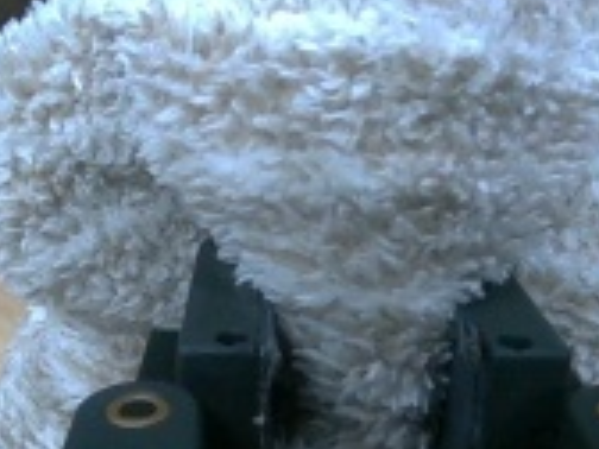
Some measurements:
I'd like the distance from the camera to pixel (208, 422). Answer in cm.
It's 8 centimetres away.

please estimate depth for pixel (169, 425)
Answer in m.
I'd say 0.07 metres.

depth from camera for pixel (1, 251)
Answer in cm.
About 10 centimetres.

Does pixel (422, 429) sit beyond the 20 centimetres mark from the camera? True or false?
False

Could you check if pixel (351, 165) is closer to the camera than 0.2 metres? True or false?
True

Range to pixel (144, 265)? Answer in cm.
10 centimetres, roughly.

